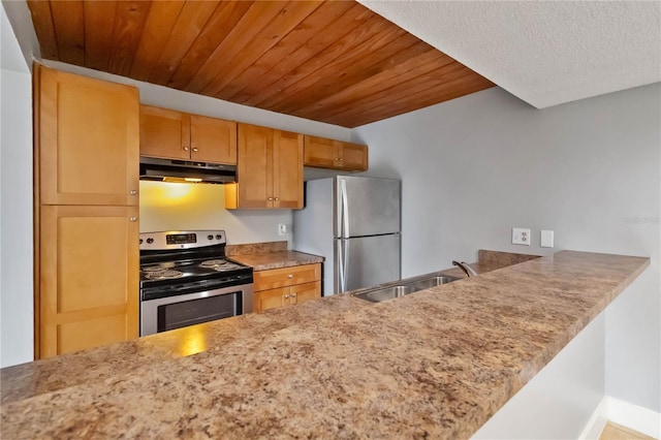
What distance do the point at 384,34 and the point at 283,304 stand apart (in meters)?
2.00

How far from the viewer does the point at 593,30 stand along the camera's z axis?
3.93 feet

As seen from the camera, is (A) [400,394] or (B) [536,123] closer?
(A) [400,394]

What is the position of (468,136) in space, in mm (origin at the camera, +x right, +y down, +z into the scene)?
(1115, -673, 2531)

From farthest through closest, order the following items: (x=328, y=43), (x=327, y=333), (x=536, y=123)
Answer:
(x=536, y=123), (x=328, y=43), (x=327, y=333)

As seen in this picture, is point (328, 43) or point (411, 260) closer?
point (328, 43)

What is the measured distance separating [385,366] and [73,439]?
43cm

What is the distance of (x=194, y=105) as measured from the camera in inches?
102

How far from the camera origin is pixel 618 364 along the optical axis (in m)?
1.88

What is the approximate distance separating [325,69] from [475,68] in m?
0.95

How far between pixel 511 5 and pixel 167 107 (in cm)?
234

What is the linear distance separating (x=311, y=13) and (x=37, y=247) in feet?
5.87

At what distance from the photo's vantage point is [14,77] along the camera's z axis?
1511 millimetres

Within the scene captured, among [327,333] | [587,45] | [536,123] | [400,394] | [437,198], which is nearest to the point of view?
[400,394]

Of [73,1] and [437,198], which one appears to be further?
[437,198]

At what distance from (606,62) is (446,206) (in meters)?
1.41

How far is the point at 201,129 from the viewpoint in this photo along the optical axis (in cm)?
234

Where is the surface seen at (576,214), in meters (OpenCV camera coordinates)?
(1.58, -0.04, 2.00)

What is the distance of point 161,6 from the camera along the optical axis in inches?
58.1

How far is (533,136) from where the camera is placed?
2176mm

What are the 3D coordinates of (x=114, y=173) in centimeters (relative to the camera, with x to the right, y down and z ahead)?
(-124, -27, 180)

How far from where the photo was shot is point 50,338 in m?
1.62

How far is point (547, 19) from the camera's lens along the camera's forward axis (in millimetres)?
1151
